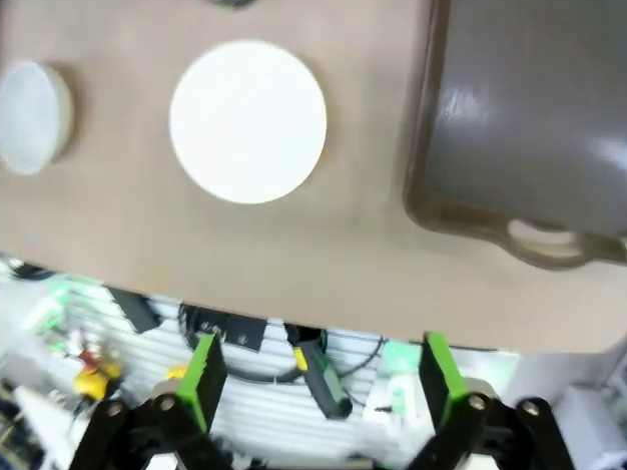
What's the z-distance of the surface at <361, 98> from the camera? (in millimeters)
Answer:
The depth is 272 millimeters.
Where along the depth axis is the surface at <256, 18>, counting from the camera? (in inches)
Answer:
Around 10.0 inches.
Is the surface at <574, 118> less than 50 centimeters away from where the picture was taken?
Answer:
yes
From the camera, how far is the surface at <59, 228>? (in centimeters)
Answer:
Depth: 36.0 centimeters.
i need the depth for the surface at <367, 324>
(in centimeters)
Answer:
It's about 35.6 centimeters away.
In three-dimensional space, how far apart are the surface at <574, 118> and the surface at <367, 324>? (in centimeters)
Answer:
I get 27.9 centimeters.
